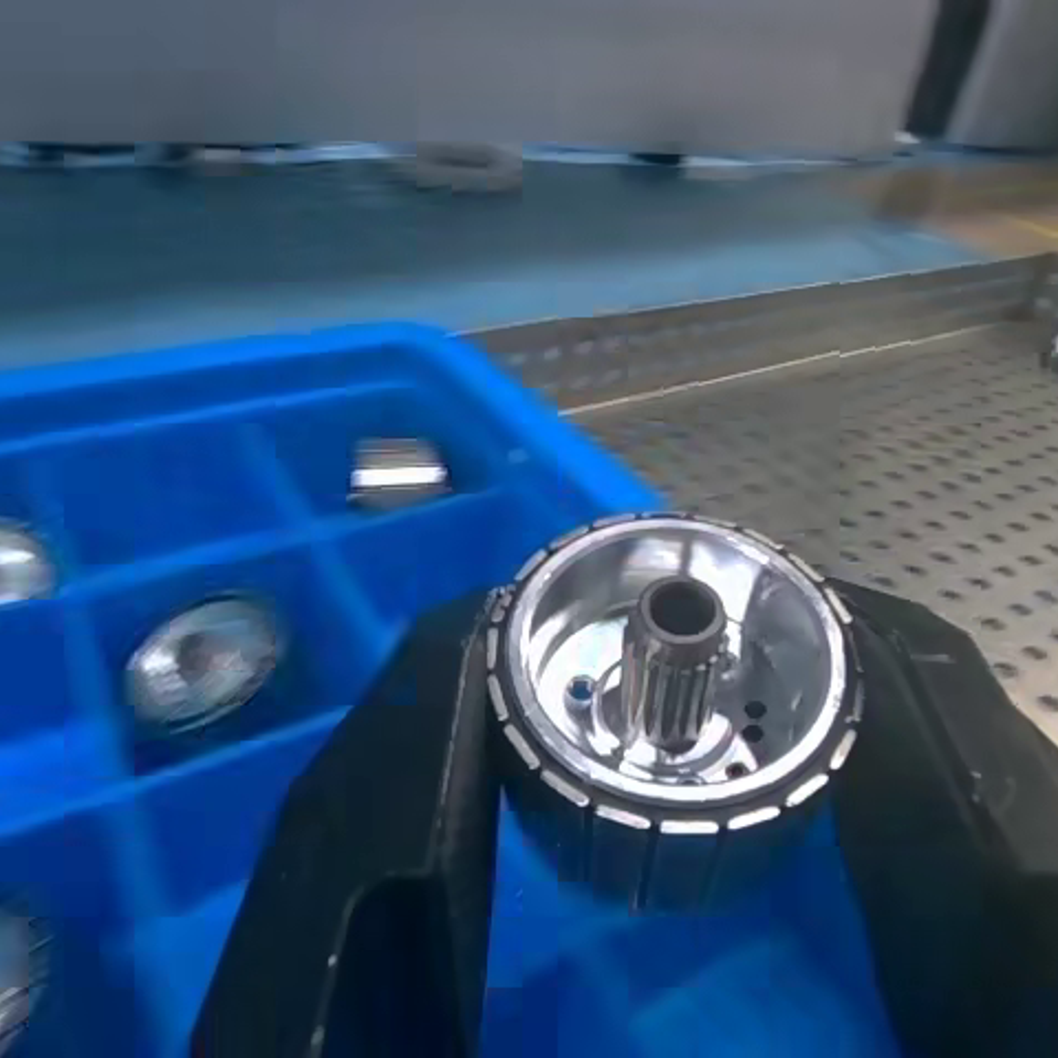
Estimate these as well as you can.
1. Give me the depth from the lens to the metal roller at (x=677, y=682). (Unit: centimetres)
7.8
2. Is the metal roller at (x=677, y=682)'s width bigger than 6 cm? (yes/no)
No.
